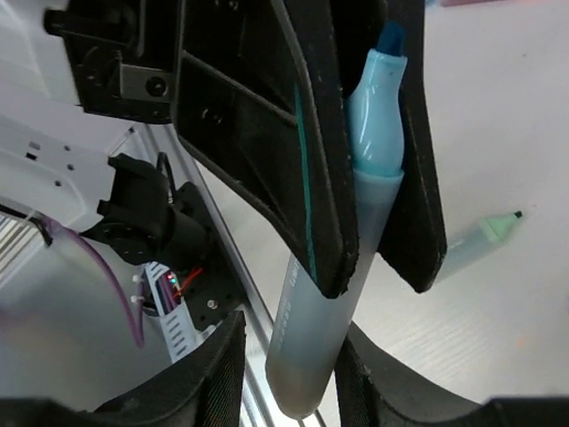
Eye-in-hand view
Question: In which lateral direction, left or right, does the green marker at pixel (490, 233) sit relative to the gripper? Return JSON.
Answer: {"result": "right"}

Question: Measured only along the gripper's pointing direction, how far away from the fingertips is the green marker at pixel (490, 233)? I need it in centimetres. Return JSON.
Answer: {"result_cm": 15.7}

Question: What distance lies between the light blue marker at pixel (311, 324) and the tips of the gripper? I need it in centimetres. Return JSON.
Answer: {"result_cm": 4.9}

